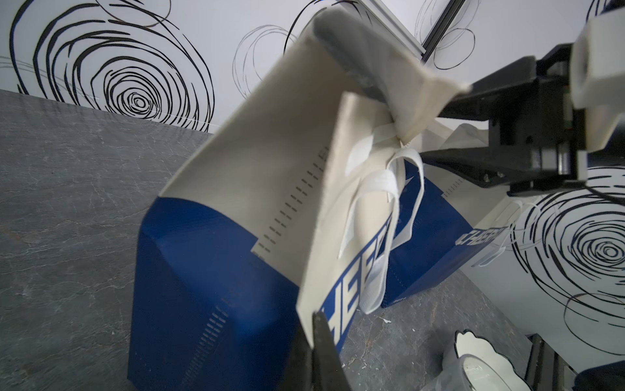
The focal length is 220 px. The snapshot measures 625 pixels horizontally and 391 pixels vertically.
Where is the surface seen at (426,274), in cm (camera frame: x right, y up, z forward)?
(18.0, -11.2, 33.8)

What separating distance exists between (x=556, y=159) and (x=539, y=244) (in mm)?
589

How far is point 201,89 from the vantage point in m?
0.522

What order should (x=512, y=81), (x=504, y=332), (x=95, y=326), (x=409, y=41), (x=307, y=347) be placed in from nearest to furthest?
(x=307, y=347) < (x=512, y=81) < (x=95, y=326) < (x=504, y=332) < (x=409, y=41)

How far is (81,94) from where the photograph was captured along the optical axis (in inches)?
16.42

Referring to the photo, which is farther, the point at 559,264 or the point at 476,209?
the point at 559,264

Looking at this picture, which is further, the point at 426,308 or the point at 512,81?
the point at 426,308

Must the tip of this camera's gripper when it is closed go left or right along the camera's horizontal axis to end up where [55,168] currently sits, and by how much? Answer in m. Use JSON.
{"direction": "left", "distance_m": 0.337}

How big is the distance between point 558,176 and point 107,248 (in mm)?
426

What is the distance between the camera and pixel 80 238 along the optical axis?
24.1 centimetres

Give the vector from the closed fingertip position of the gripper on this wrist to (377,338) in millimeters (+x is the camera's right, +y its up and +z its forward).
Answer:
(101, -146, 231)

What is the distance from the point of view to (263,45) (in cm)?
53.3

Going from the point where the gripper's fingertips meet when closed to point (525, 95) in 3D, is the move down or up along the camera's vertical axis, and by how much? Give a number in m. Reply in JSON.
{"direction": "up", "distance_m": 0.128}

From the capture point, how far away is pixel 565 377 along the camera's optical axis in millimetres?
470

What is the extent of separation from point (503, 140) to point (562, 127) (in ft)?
0.156

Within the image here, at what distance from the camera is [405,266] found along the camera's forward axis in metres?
0.350

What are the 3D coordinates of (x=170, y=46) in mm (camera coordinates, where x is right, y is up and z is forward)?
(-289, 292, 449)

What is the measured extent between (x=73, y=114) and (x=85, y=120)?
0.062ft

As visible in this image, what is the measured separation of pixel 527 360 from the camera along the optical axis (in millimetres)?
464

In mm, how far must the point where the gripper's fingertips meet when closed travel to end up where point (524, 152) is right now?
190

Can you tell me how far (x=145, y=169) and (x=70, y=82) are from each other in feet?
0.768

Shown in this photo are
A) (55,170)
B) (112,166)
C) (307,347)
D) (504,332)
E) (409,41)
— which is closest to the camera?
(307,347)

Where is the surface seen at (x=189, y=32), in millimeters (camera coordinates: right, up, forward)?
(-251, 320, 451)

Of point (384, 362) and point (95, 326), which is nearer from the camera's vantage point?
point (95, 326)

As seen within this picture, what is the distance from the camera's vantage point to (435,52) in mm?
759

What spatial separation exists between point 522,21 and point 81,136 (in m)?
1.041

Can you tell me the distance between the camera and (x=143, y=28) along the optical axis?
0.414m
